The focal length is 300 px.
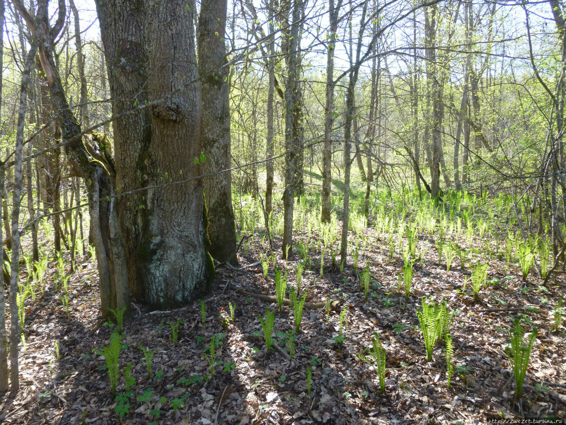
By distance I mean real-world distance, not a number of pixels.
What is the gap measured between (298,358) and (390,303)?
1262 mm

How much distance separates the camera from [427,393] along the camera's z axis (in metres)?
2.08

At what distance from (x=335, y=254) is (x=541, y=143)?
411 cm

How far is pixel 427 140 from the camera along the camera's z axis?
8844 mm

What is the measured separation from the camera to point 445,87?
768 cm

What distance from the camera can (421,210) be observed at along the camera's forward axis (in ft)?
20.3

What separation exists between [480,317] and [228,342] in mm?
2419

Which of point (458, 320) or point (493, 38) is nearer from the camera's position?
point (458, 320)

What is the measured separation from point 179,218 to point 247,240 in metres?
1.91

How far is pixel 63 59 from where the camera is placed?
22.5 ft

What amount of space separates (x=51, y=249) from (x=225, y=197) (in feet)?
13.3

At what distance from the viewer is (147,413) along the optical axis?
2.05 meters

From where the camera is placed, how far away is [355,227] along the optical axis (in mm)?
5527

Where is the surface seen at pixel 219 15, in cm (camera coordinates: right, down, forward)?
(-81, -255, 383)

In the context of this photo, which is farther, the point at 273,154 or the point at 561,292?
the point at 273,154

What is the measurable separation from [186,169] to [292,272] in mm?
1988

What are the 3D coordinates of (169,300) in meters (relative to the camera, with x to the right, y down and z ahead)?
(-1.22, 0.94, 3.17)

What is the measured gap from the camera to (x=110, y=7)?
9.30 feet

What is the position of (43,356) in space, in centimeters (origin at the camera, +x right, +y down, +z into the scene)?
(-217, 131, 269)

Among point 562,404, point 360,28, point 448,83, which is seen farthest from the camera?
point 448,83

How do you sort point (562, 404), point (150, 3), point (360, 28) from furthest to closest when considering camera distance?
point (360, 28) > point (150, 3) > point (562, 404)

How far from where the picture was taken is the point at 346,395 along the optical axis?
211 cm

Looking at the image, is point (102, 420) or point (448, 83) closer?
point (102, 420)
